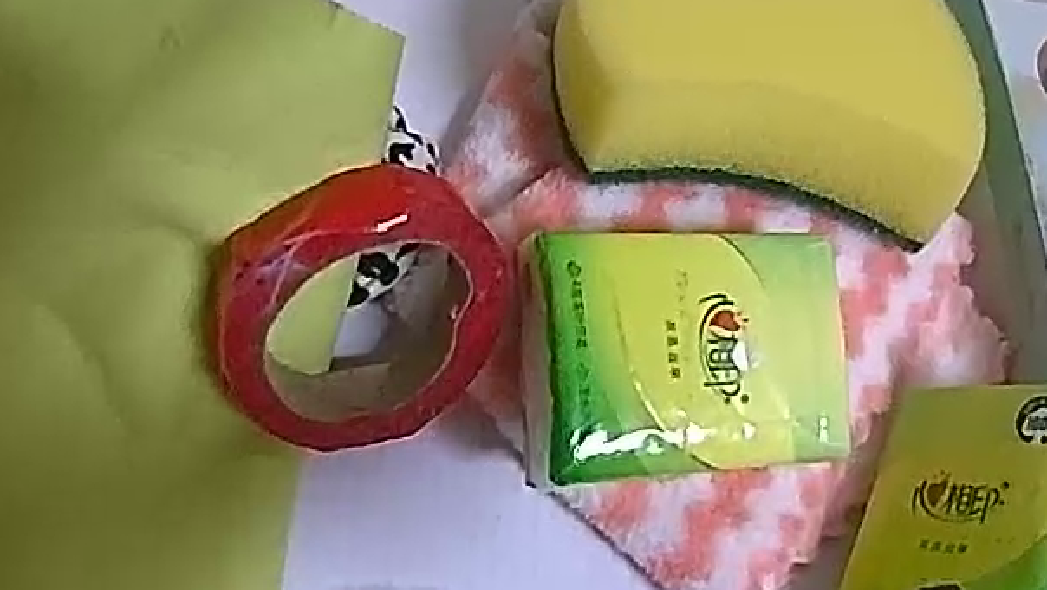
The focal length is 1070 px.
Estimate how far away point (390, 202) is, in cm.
18.7
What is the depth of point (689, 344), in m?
0.192
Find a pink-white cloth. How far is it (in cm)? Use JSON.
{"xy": [718, 535], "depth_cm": 19.7}
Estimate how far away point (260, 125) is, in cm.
18.9
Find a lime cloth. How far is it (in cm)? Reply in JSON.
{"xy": [44, 111], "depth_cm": 19.3}
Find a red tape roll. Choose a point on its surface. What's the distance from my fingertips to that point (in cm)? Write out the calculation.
Where the fingertips would meet: at (432, 566), depth ~ 12.9 cm
Red tape roll: at (382, 205), depth ~ 18.7 cm
Ahead = object depth - fingertip depth = 18.7 - 12.9 = 5.8 cm
Right of the fingertips ~ -0.8 cm
Down from the fingertips ~ -4.8 cm
Distance = sqrt(ahead**2 + right**2 + down**2) = sqrt(5.8**2 + (-0.8)**2 + (-4.8)**2) = 7.6 cm
